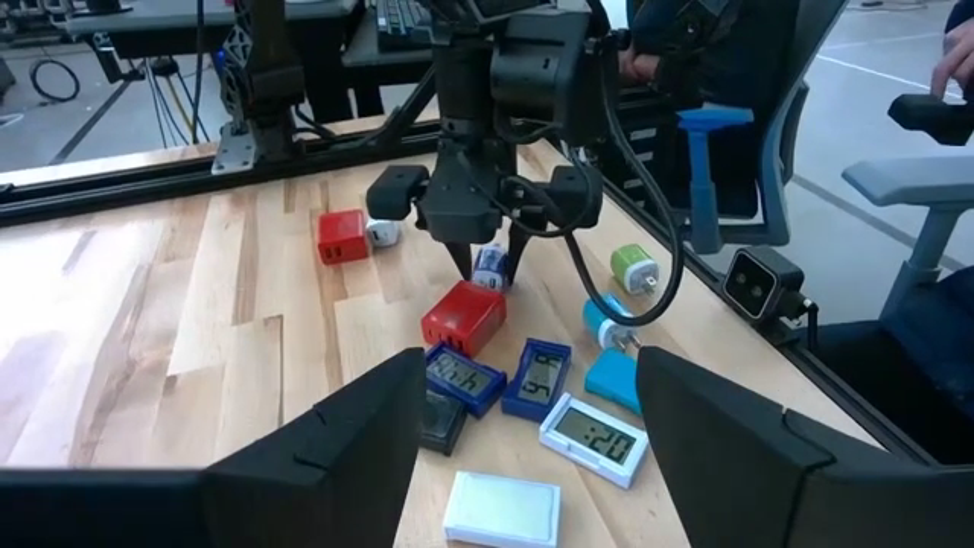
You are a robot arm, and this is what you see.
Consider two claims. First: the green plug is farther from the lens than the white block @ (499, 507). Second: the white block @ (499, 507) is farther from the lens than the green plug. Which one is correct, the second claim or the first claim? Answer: the first claim
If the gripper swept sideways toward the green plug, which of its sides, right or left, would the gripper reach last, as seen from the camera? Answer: right
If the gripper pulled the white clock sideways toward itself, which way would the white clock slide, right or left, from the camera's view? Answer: left
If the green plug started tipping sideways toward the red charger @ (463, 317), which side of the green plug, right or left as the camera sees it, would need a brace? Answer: left
